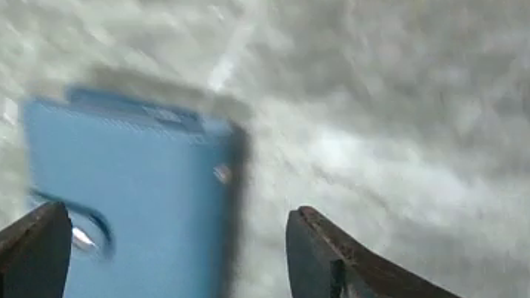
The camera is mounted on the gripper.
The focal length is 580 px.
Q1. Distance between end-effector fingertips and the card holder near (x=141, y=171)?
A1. 5.6 cm

